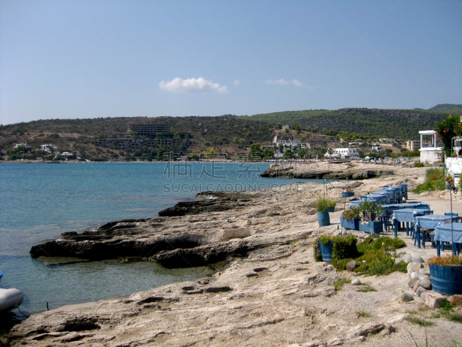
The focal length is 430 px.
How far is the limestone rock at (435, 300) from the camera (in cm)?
599.6
